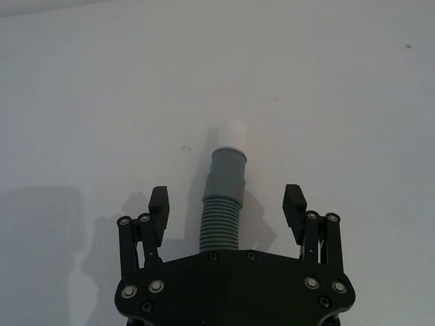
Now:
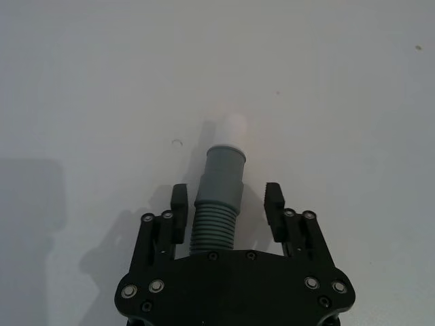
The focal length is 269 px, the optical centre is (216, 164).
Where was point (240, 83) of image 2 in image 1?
[240, 91]
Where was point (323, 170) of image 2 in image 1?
[321, 165]
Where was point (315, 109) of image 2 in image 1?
[310, 110]
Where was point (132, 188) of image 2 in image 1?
[147, 191]
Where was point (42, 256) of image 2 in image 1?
[72, 253]
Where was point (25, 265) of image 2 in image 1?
[59, 262]
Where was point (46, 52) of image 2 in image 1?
[68, 78]
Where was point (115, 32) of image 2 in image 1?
[126, 55]
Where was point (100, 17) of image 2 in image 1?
[113, 43]
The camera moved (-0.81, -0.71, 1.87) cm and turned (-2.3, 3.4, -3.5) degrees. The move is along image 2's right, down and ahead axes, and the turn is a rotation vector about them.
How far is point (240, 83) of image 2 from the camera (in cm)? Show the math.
In image 1: (240, 91)
Lens distortion: small
With the camera's turn undone = (240, 91) rotated by (2.3, -3.4, 3.5) degrees = (229, 81)
Disparity in x = 229 − 240 = -11 px
Pixels from centre = 229 − 216 = 13 px
Depth = (focal length × move right − pixels from centre × move ahead) ÷ disparity = (269 × (-0.81) − 13 × 1.87) ÷ (-11) = (-217.89 − 24.31) ÷ (-11) = -242.2 ÷ (-11) = 22.0 cm
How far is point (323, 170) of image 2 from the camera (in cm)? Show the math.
In image 1: (321, 165)
Lens distortion: small
With the camera's turn undone = (321, 165) rotated by (2.3, -3.4, 3.5) degrees = (303, 160)
Disparity in x = 303 − 323 = -20 px
Pixels from centre = 303 − 216 = 87 px
Depth = (focal length × move right − pixels from centre × move ahead) ÷ disparity = (269 × (-0.81) − 87 × 1.87) ÷ (-20) = (-217.89 − 162.69) ÷ (-20) = -380.58 ÷ (-20) = 19.0 cm
